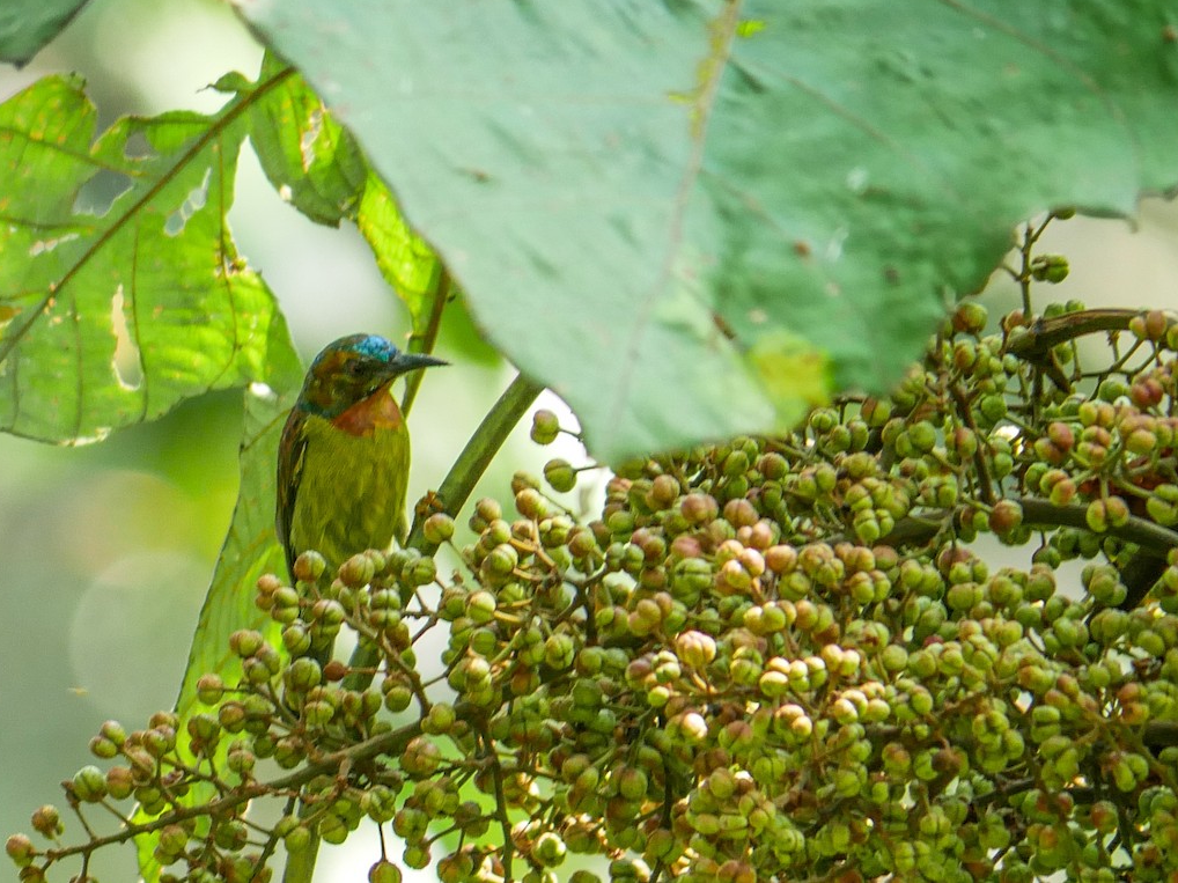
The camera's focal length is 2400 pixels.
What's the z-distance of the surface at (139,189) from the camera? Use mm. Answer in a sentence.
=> Its depth is about 424 millimetres.
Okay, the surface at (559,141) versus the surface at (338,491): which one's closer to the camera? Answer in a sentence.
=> The surface at (559,141) is nearer.
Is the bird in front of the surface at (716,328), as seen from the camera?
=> No.
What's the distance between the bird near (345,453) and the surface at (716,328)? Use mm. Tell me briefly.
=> About 320 millimetres.
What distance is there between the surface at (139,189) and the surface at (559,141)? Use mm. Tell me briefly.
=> Roughly 157 millimetres.
